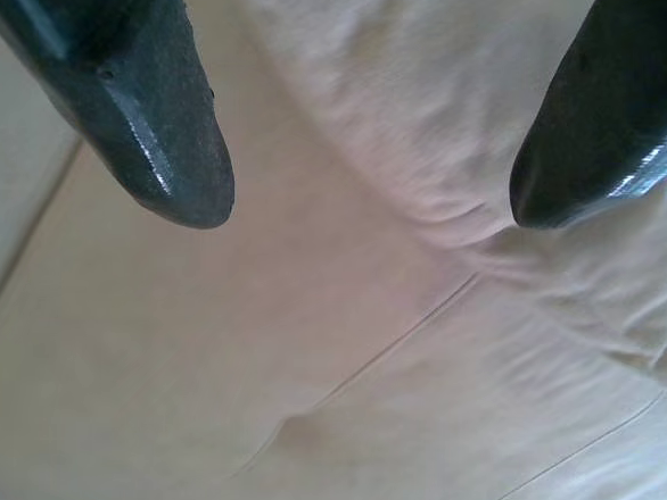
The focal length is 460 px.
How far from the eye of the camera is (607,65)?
6.7 centimetres

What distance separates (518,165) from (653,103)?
0.124ft

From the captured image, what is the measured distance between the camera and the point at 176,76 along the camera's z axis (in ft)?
0.21

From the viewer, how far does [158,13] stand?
0.06 meters

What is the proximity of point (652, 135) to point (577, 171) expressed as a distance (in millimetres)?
15

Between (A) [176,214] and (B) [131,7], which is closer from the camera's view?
(B) [131,7]

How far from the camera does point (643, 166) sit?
0.07m

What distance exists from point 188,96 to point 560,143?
6.4 centimetres

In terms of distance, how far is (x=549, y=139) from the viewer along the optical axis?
86mm

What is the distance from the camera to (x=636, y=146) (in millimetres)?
66

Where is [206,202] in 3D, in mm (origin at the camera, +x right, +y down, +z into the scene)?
(-24, -9, 88)

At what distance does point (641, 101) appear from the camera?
63 mm

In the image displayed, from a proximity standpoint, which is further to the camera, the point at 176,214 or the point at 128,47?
the point at 176,214

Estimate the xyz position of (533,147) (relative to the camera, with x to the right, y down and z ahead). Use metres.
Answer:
(0.040, -0.021, 0.092)

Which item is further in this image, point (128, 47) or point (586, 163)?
point (586, 163)

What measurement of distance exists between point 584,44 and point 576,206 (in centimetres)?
2.8

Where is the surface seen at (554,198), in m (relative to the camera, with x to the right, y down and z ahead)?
(0.043, -0.010, 0.089)

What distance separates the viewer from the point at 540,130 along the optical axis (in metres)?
0.09

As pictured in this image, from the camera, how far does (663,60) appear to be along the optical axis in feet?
0.20
